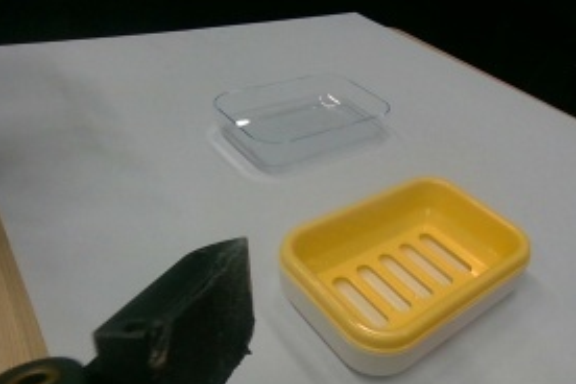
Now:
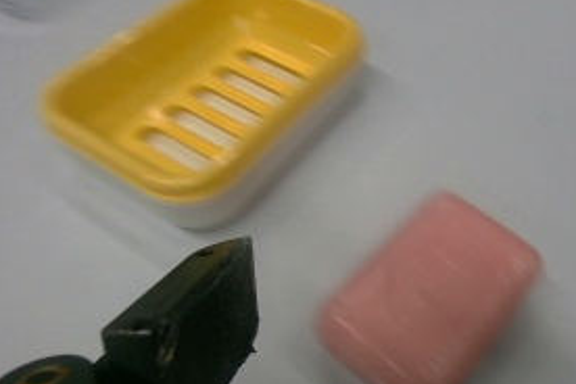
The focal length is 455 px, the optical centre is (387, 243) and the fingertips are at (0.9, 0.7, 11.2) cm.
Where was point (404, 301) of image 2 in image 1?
out of view
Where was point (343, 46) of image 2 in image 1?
[511, 253]
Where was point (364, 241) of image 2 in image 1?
out of view
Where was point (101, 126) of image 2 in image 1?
[314, 268]
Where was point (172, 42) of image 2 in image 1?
[379, 218]
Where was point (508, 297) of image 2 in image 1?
out of view
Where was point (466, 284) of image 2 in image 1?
out of view
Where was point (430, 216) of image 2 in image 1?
out of view
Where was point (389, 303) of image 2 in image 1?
out of view
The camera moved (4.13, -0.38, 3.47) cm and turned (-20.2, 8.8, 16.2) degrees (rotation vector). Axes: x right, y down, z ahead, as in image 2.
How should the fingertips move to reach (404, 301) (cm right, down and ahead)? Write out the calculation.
In image 1: out of view, so can't triangulate
Estimated depth ≈ 15.5 cm
Right of the camera = (x - centre x) × depth / focal length = (404 - 387) × 15.5 / 455 = 0.6 cm
Down from the camera = (y - centre y) × depth / focal length = (301 - 243) × 15.5 / 455 = 2.0 cm
From the fingertips = (right, down, depth) - fingertips = (0.6, 2.0, 15.5) - (0.9, 0.7, 11.2) = (-0.3, 1.3, 4.3) cm
Between the fingers? no
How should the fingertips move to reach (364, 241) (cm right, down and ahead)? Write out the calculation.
In image 1: out of view, so can't triangulate
Estimated depth ≈ 20.1 cm
Right of the camera = (x - centre x) × depth / focal length = (364 - 387) × 20.1 / 455 = -1.0 cm
Down from the camera = (y - centre y) × depth / focal length = (241 - 243) × 20.1 / 455 = -0.1 cm
From the fingertips = (right, down, depth) - fingertips = (-1.0, -0.1, 20.1) - (0.9, 0.7, 11.2) = (-1.9, -0.8, 8.9) cm
Between the fingers? no
